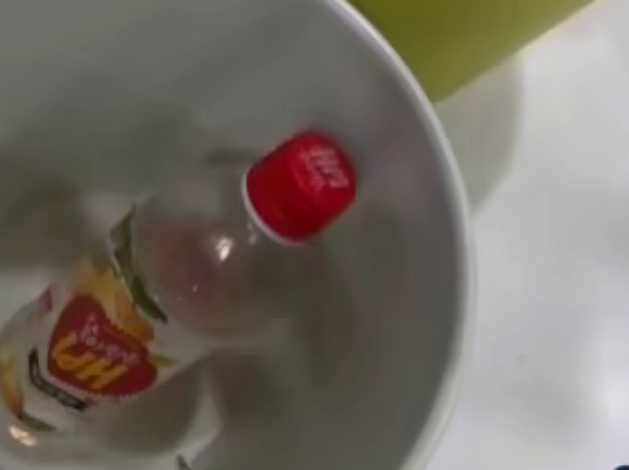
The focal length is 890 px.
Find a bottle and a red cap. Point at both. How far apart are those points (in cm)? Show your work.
Bottle: at (186, 270), depth ~ 31.7 cm
Red cap: at (299, 188), depth ~ 30.3 cm
Difference across the image ~ 4.9 cm
Depth difference = 31.7 - 30.3 = 1.4 cm
Distance = sqrt(difference across the image**2 + depth difference**2) = sqrt(4.9**2 + 1.4**2) = 5.1 cm
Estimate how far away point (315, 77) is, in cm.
31.0
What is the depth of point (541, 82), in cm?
55.0
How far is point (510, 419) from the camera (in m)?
0.50
